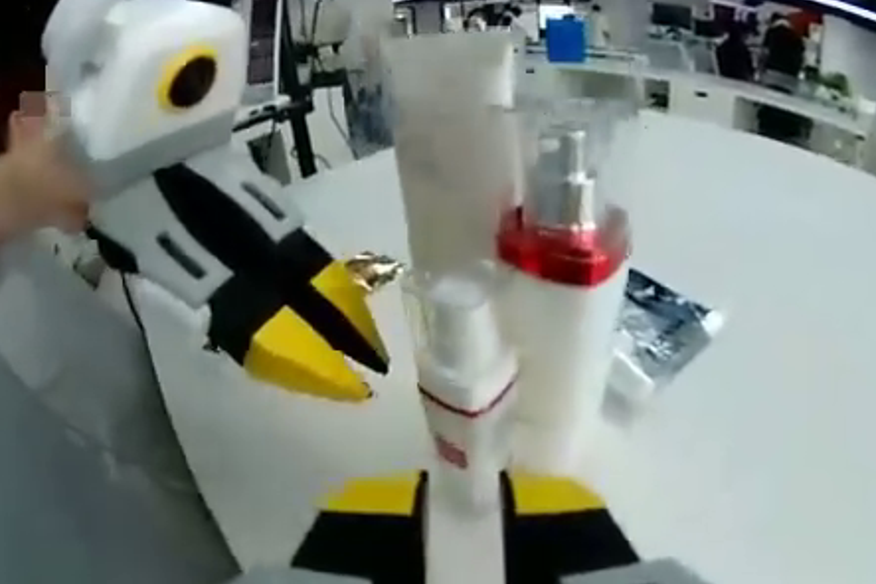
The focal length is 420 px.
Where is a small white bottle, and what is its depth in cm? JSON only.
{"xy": [467, 371], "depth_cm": 12.2}
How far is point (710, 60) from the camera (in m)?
2.805
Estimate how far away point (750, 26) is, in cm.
298.5
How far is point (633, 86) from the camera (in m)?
3.070
